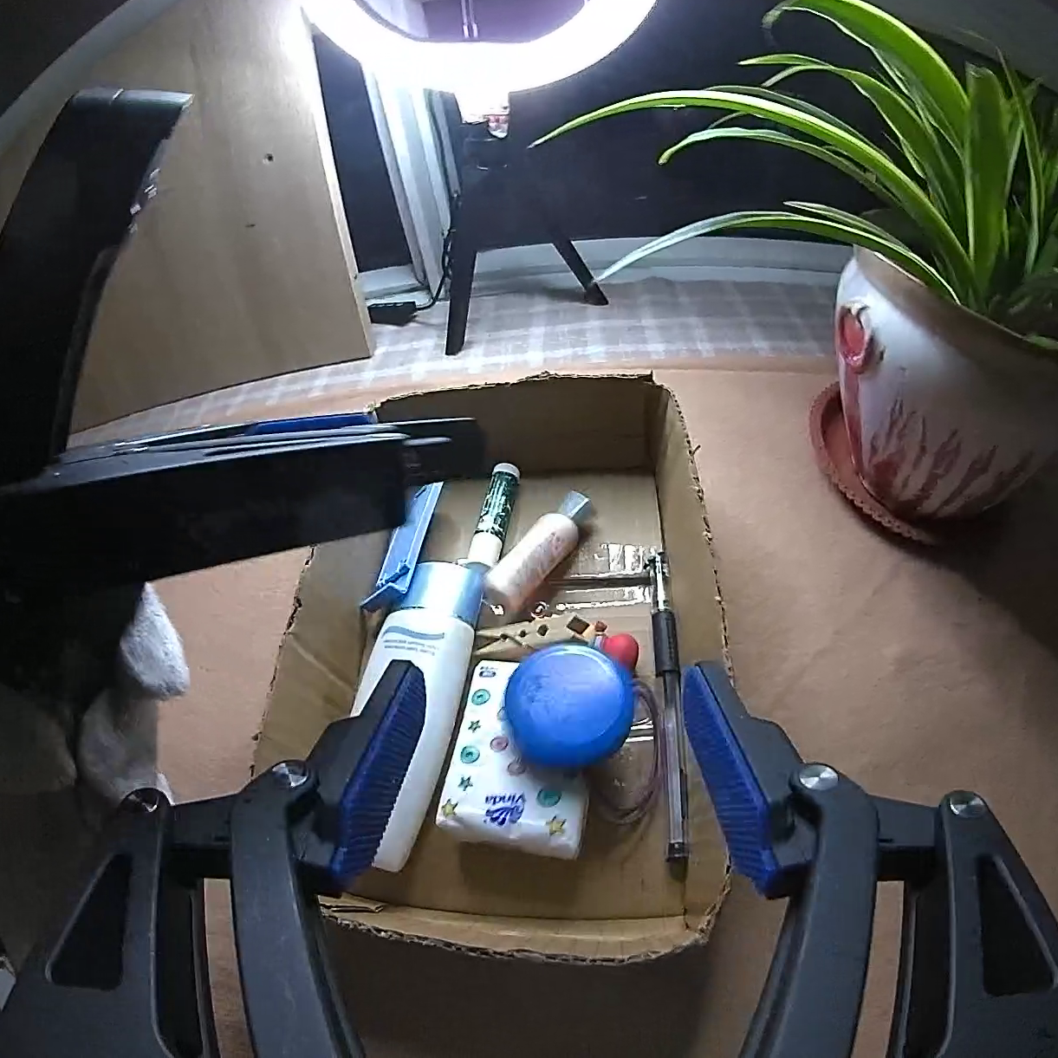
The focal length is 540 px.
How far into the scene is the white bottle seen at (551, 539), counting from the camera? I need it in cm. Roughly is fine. About 26 centimetres.
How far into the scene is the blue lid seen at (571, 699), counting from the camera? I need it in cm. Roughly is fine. About 18 centimetres.
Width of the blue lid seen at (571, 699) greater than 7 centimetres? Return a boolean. False
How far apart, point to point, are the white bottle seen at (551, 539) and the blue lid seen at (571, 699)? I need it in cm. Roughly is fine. About 10 centimetres.
